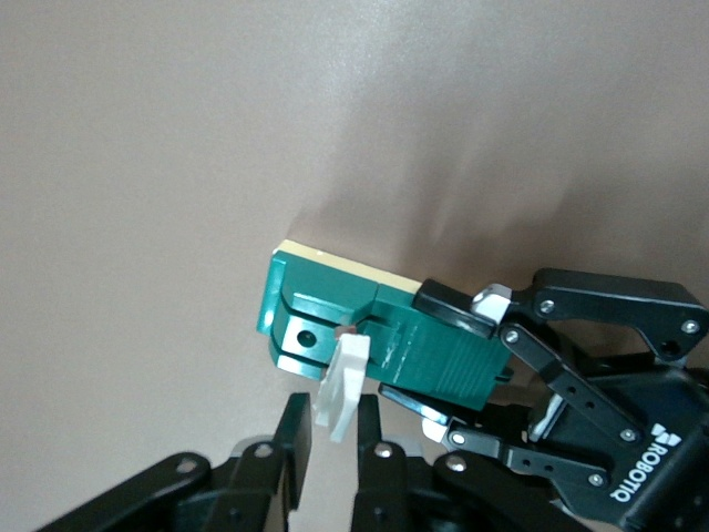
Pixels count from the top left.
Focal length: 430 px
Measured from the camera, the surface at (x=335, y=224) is 213 millimeters away.
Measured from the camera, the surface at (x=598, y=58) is 173 millimeters away.
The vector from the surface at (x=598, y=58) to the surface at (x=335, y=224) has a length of 133 millimeters.
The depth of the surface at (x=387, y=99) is 190 millimeters.
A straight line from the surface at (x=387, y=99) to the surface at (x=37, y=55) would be 171 millimeters long.
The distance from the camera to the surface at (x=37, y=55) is 206 millimeters.
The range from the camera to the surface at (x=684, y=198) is 187 millimeters.
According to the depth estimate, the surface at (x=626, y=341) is 213 millimeters from the camera.
